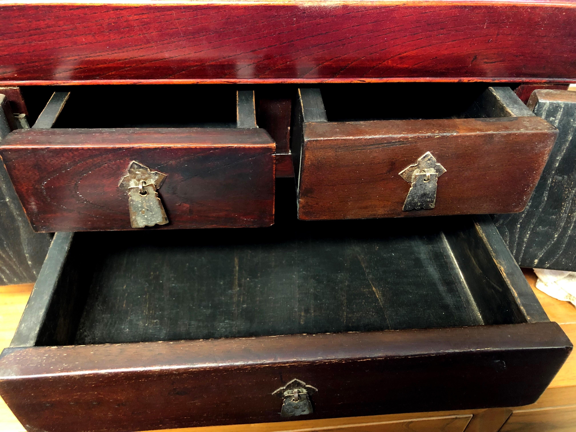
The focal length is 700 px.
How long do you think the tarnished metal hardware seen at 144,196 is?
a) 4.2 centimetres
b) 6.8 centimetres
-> b) 6.8 centimetres
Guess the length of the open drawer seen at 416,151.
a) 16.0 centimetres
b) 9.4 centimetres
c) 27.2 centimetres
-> c) 27.2 centimetres
